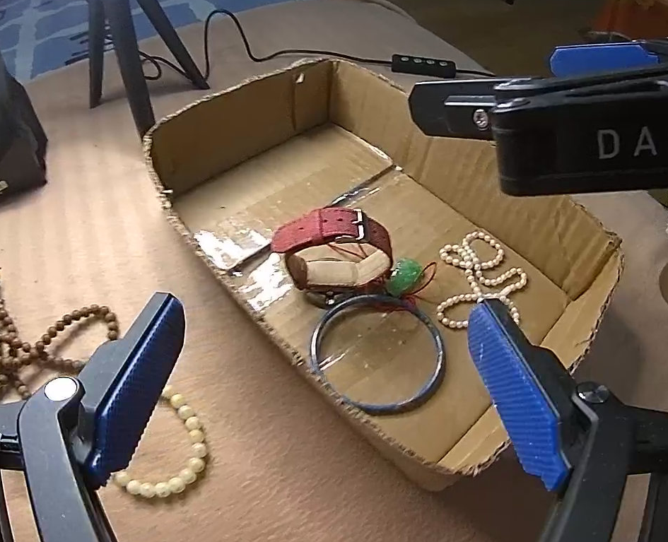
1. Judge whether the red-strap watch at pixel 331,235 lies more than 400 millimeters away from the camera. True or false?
False
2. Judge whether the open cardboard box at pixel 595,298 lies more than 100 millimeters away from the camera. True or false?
True
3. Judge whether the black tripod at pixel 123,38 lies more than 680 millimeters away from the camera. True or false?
False
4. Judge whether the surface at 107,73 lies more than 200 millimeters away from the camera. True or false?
True
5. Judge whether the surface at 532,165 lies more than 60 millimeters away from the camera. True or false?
True
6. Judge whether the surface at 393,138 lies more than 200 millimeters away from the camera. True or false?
True
